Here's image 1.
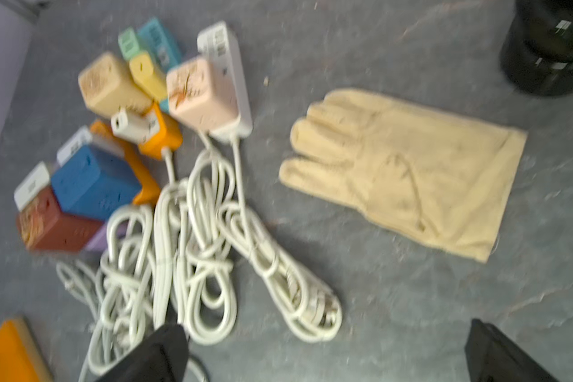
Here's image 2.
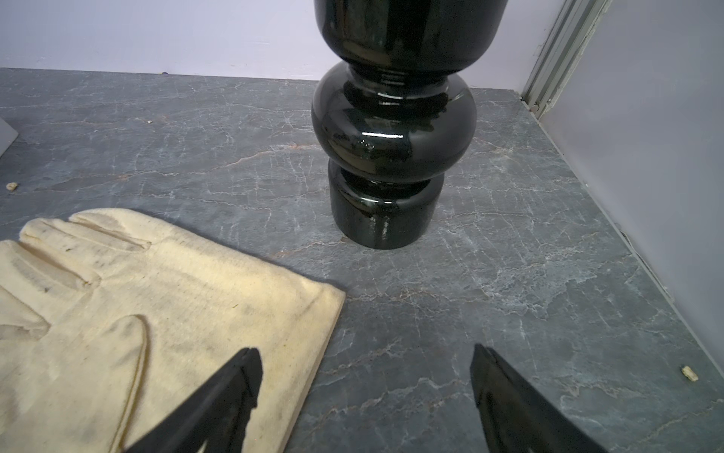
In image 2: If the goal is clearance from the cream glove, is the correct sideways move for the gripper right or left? right
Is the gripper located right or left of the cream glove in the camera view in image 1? left
